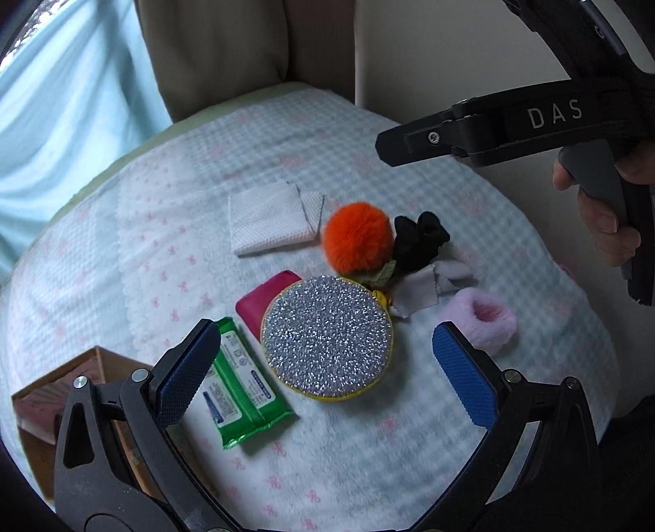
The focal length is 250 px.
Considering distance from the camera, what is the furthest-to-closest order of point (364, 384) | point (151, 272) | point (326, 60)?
point (326, 60), point (151, 272), point (364, 384)

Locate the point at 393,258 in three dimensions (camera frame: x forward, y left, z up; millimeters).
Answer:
(238, -63, -7)

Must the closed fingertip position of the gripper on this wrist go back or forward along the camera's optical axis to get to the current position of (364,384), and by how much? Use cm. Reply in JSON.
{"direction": "forward", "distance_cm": 3.7}

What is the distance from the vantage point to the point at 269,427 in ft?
0.619

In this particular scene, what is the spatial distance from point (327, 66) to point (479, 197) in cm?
58.9

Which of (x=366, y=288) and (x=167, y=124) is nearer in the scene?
(x=366, y=288)

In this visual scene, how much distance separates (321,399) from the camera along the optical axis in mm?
164

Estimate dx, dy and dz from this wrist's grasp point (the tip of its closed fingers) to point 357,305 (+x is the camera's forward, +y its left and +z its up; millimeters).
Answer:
(71, -24, -10)

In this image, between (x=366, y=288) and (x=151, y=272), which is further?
(x=151, y=272)

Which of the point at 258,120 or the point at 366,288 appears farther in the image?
the point at 258,120

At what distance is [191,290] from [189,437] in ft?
0.567

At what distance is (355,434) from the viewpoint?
0.181 metres

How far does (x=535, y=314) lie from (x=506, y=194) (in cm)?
33.1

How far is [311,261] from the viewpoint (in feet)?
0.912

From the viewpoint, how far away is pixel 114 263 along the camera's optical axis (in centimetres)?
29.2

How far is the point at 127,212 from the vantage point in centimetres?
34.6

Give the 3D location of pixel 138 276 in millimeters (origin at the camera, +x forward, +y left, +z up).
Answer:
(279, 266, -36)

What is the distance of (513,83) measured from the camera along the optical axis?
29.0cm

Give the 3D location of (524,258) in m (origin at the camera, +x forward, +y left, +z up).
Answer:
(0.258, -0.258, -0.010)

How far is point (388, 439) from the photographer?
17.5cm

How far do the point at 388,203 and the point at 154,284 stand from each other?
327mm

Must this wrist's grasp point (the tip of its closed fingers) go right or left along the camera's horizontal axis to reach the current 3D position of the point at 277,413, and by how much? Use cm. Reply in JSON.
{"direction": "left", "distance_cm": 4.5}

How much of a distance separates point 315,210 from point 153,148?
1.493 ft

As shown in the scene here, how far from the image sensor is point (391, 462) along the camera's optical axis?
162 millimetres

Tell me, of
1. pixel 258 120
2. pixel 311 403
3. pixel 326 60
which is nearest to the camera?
pixel 311 403

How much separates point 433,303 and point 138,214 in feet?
1.510

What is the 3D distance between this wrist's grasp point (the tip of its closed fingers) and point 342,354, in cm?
6.4
